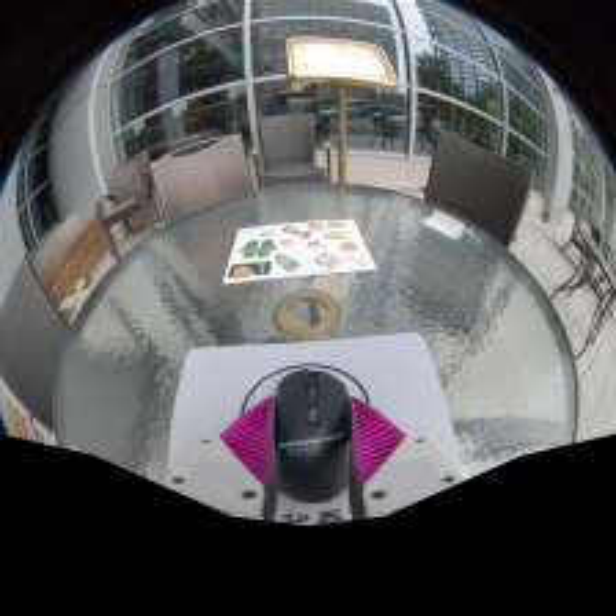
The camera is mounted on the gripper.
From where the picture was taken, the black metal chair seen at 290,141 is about 187.6 cm away.
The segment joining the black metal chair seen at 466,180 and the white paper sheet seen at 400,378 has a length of 105.4 cm.
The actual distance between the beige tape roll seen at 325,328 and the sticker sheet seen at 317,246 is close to 16.2 cm.
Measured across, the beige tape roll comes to 7.6 cm.
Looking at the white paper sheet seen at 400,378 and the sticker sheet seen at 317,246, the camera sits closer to the white paper sheet.
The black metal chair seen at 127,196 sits 187.6 cm from the camera.
